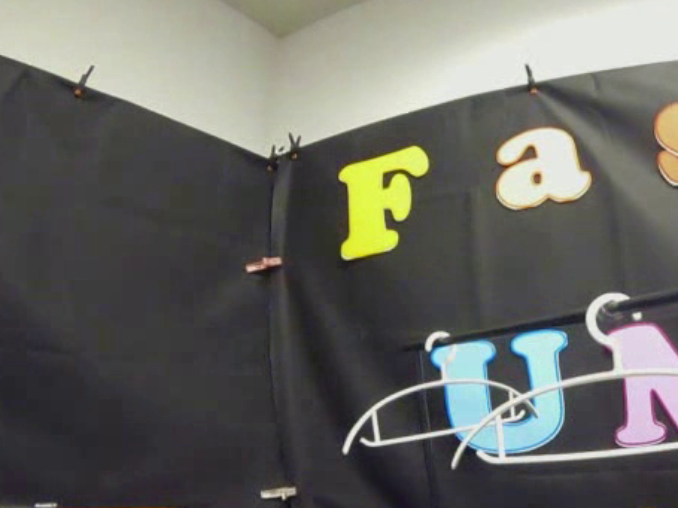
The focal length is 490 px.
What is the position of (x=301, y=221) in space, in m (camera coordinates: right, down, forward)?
(-0.113, -0.109, 1.411)

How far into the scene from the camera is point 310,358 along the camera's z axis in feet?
4.167

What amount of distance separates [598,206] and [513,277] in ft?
0.906

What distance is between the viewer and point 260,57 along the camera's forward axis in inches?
86.49

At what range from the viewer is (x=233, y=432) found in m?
1.112

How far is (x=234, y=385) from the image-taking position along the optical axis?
1171mm

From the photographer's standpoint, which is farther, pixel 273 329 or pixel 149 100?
pixel 149 100

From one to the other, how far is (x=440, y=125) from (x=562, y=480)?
106.6 cm

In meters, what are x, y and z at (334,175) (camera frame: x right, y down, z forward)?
(-0.022, -0.259, 1.388)

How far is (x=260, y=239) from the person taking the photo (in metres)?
1.411

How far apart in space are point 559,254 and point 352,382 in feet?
2.075

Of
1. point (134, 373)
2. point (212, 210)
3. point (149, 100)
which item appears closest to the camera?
point (134, 373)

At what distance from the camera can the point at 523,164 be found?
1.092 meters

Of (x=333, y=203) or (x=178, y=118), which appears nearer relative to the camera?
(x=333, y=203)

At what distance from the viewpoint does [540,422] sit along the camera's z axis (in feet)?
2.982

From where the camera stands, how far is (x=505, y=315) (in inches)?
40.35

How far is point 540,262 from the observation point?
100.8cm

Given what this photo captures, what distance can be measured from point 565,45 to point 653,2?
415mm

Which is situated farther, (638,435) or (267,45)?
(267,45)

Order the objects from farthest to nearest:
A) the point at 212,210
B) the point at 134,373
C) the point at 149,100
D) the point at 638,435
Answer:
the point at 149,100
the point at 212,210
the point at 134,373
the point at 638,435

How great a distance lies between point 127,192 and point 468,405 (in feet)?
3.244

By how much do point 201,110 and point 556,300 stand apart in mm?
1590

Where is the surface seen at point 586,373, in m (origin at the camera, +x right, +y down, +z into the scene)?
(0.515, 0.288, 0.880)
